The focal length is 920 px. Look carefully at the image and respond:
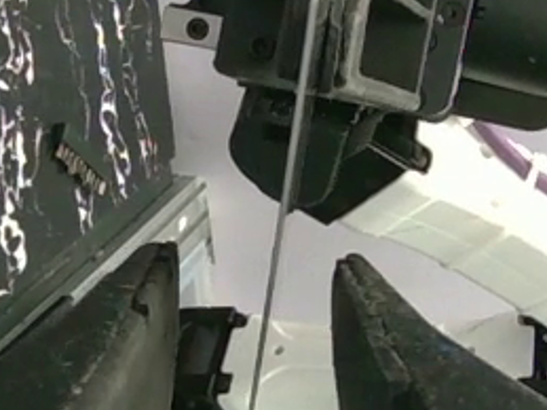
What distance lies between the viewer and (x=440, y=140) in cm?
37.6

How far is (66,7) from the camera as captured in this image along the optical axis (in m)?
0.654

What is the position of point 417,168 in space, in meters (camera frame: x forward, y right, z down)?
(0.365, 0.057, -0.015)

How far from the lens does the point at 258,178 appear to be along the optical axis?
1.185 feet

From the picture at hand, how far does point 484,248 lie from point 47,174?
1.160 feet

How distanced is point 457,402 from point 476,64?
9.48 inches

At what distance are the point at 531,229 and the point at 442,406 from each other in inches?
12.72

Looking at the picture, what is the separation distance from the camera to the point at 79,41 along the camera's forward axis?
2.213 feet

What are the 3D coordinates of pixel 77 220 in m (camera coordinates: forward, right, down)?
(0.689, -0.148, 0.011)

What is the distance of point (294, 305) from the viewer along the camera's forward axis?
0.932 meters

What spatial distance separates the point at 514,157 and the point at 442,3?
18.0 centimetres

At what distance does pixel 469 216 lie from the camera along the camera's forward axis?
1.253 ft

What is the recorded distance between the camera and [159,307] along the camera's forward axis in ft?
0.382

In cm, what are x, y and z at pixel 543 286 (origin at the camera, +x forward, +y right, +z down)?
(41.3, 12.1, 3.6)

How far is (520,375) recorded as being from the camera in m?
0.498

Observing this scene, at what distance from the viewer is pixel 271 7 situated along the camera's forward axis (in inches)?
8.83

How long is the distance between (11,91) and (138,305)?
1.684 feet
